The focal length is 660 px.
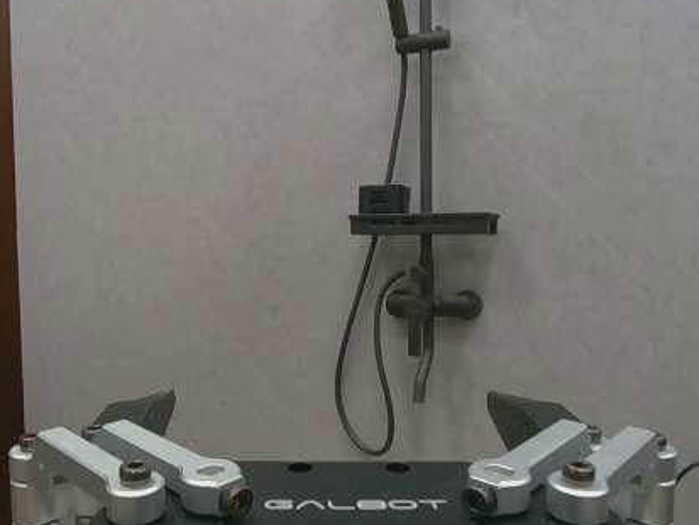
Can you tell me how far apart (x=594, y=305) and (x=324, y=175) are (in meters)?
0.617

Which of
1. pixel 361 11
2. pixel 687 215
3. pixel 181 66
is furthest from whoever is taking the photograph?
pixel 181 66

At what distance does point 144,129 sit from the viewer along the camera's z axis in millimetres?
1664

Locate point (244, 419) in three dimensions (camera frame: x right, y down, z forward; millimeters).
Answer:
(-253, 375, 1582)

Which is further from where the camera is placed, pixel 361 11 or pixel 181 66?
pixel 181 66

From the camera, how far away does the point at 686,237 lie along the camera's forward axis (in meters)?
1.214

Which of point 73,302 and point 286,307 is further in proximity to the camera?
point 73,302

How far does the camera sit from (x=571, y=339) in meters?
1.295

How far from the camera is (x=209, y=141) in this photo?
5.207ft

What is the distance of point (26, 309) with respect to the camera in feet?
6.056

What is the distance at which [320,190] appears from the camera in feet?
4.853

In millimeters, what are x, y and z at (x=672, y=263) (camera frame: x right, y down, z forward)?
(575, 1, 1224)

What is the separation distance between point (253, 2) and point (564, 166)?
799 mm

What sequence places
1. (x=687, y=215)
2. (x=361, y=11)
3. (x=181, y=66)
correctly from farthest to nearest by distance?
(x=181, y=66) → (x=361, y=11) → (x=687, y=215)

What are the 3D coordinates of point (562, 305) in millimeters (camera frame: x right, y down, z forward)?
(405, 82, 1299)

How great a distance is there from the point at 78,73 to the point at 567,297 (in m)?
1.370

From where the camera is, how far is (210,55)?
62.11 inches

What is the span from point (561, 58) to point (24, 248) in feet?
4.934

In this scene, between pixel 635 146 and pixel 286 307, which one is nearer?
pixel 635 146

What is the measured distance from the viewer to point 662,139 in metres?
1.220

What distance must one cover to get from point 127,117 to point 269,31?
0.459 m

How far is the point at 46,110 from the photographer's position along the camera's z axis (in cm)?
180.2

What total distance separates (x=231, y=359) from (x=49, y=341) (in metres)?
0.615
